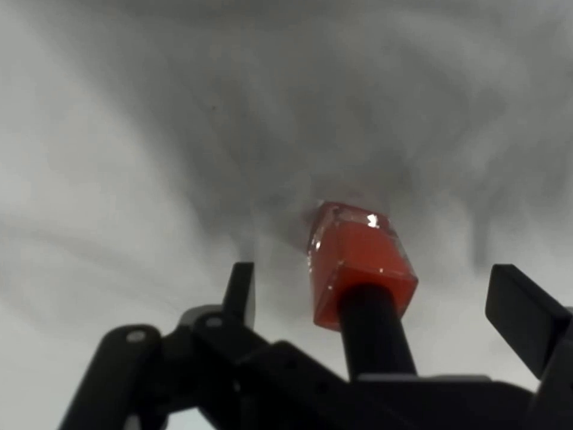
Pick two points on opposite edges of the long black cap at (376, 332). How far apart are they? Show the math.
Actual size ≈ 1.7 cm
Edges: (342, 339), (402, 327)
Size in the image = √((402 - 342)² + (339 - 327)²) = 61 px
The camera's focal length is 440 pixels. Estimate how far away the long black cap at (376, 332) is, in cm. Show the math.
Depth = focal length × actual size / size in the image = 440 × 1.7 / 61 = 12.3 cm
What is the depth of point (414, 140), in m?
0.16
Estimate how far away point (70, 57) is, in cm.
14.4
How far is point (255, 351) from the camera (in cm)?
9.8
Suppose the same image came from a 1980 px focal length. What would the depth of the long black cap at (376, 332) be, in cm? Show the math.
Depth = focal length × actual size / size in the image = 1980 × 1.7 / 61 = 55.2 cm
